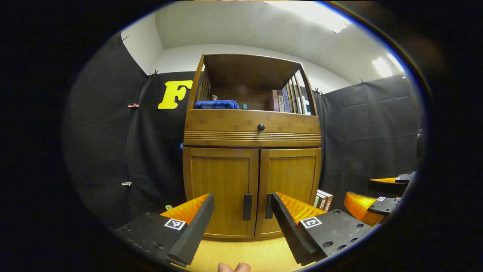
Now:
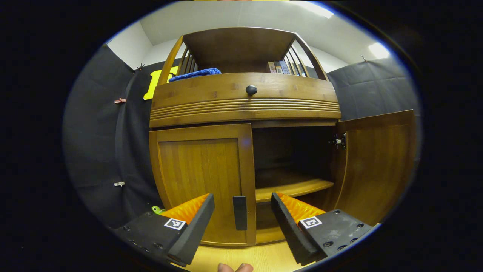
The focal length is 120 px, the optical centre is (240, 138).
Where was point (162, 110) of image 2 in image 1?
[195, 132]
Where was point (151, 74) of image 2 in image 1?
[166, 84]
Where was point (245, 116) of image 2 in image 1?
[255, 144]
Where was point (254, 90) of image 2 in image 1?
[263, 128]
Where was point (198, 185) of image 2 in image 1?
[219, 189]
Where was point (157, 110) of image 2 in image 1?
[191, 132]
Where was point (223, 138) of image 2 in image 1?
[240, 157]
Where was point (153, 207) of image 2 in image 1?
[167, 206]
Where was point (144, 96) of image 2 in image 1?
[159, 105]
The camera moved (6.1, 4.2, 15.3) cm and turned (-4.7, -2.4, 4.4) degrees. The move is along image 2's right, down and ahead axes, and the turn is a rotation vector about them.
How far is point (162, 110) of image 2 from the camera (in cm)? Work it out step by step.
In image 1: (195, 132)
Lens distortion: too large to triangulate
Depth ≈ 26.8 cm
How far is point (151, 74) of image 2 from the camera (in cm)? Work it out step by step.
In image 1: (166, 84)
Lens distortion: too large to triangulate
Depth ≈ 65.6 cm
